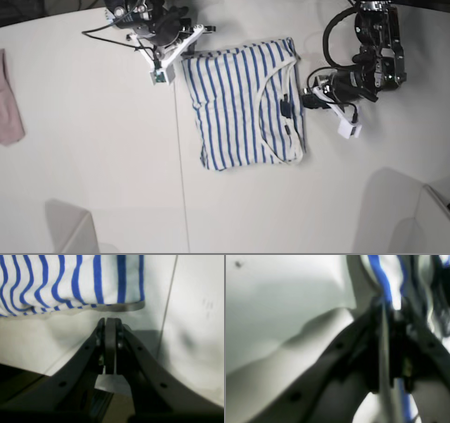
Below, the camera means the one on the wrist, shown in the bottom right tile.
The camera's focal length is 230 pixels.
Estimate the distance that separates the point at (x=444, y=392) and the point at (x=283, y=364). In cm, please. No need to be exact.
approx. 9 cm
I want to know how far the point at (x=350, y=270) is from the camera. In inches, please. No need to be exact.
approx. 5 in
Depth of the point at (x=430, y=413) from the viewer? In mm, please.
approx. 78 mm
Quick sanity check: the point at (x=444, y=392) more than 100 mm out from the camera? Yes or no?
no
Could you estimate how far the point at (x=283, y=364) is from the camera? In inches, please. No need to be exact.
approx. 5 in
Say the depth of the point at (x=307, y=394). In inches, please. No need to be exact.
approx. 3 in
